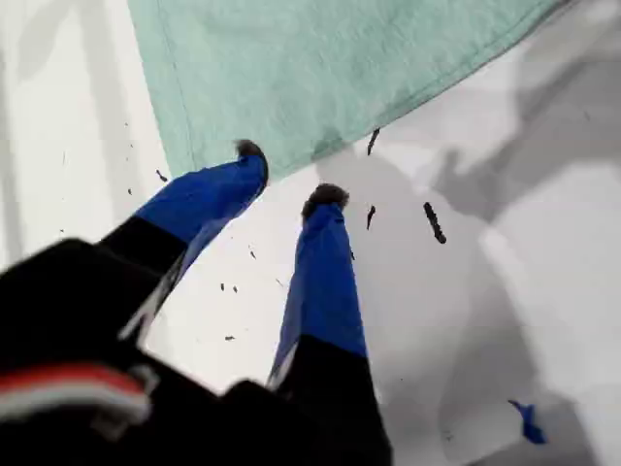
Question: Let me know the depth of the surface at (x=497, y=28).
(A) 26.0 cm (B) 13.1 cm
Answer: B

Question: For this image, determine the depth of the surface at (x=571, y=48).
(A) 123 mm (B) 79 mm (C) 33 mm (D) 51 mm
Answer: A

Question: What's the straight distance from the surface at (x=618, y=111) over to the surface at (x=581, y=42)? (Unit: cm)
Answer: 2.0 cm

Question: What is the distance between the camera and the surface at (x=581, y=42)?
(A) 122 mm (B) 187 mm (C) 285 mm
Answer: A

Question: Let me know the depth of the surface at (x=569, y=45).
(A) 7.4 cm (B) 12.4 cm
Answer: B

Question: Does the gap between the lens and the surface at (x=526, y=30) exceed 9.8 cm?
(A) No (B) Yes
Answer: B

